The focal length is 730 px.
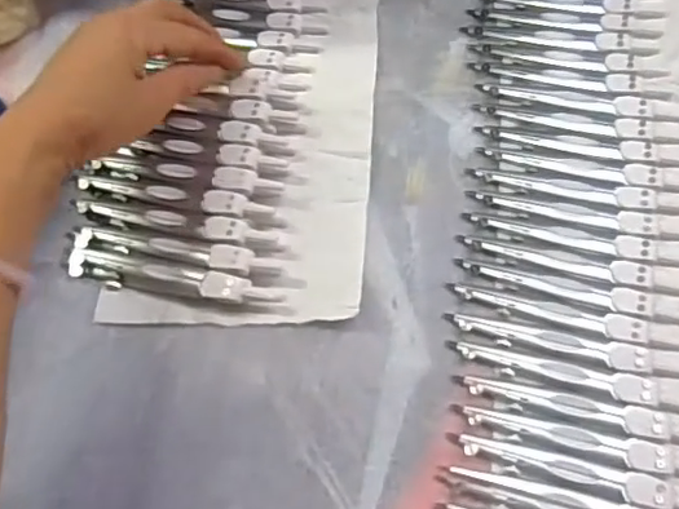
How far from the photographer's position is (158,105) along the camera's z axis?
0.418 meters

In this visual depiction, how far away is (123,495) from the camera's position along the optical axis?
40.3cm

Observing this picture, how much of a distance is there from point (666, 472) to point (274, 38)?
0.354 m

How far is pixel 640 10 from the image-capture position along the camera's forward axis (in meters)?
0.461

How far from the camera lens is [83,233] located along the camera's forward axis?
0.459 meters

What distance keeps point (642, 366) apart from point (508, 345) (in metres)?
0.071

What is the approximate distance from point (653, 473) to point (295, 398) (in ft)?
0.617

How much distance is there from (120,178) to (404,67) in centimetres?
19.1

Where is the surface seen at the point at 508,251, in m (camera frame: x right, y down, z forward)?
(0.100, -0.002, 0.419)

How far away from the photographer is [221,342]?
426mm

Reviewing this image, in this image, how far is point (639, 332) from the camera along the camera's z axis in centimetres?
38.5

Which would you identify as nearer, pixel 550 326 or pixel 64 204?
pixel 550 326

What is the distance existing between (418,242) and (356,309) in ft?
0.180

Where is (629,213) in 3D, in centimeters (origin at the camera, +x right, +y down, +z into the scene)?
(17.1, -2.4, 41.0)

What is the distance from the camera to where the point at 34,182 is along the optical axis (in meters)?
0.367

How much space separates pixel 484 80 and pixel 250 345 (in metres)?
0.221

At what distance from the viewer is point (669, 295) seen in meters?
0.396

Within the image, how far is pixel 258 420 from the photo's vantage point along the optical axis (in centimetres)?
40.8

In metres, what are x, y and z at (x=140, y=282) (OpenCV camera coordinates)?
(-0.112, 0.014, 0.444)
